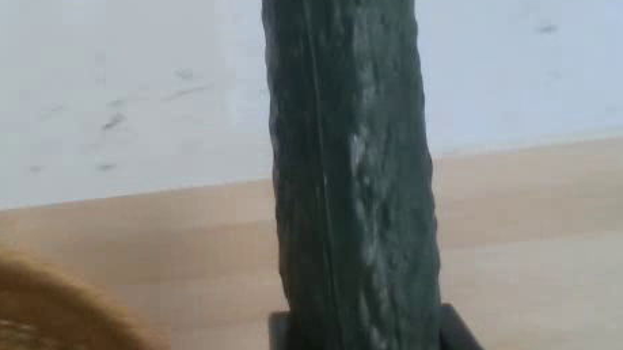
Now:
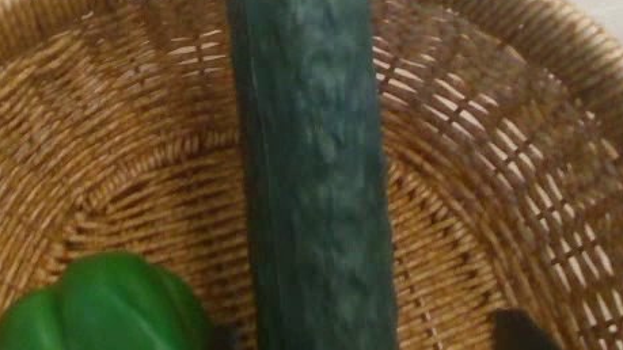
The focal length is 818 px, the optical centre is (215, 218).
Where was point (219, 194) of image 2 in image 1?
out of view
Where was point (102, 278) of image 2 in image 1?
out of view
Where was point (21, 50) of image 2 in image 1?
out of view
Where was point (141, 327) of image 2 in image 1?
out of view
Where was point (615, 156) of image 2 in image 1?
out of view
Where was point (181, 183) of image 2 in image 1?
out of view
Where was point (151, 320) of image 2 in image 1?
out of view
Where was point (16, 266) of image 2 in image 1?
out of view
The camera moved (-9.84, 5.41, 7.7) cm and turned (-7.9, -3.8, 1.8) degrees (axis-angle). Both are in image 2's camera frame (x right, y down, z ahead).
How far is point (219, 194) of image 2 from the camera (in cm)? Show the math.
In image 1: out of view, so can't triangulate
Depth by eye ~ 29.3 cm
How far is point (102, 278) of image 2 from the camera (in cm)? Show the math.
In image 1: out of view, so can't triangulate
Depth by eye ~ 23.4 cm
